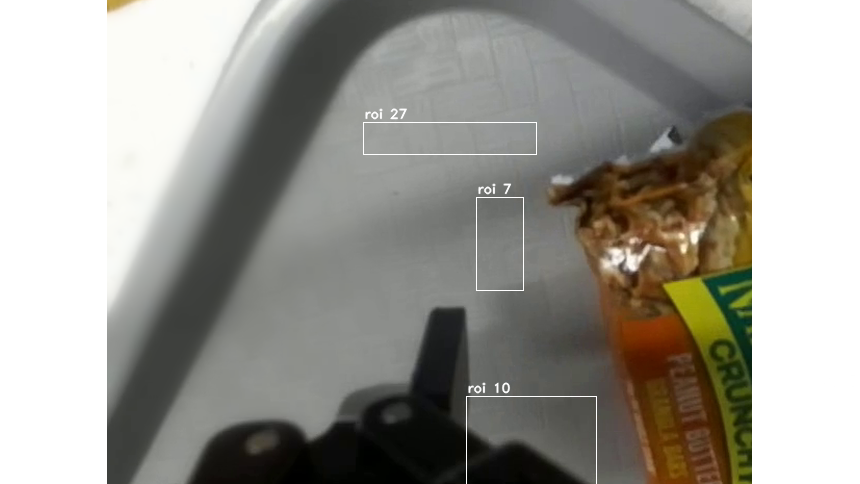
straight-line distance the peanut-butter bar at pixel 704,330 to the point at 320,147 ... 10.0 centimetres
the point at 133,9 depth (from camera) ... 19.6 centimetres
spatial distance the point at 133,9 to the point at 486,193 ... 9.6 centimetres
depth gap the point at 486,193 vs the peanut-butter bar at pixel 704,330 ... 3.2 centimetres
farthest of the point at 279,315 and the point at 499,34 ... the point at 279,315
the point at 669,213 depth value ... 15.0 centimetres
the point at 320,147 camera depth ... 19.0 centimetres
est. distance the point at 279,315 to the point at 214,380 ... 2.8 centimetres
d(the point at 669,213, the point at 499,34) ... 5.8 centimetres
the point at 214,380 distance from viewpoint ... 21.4 centimetres
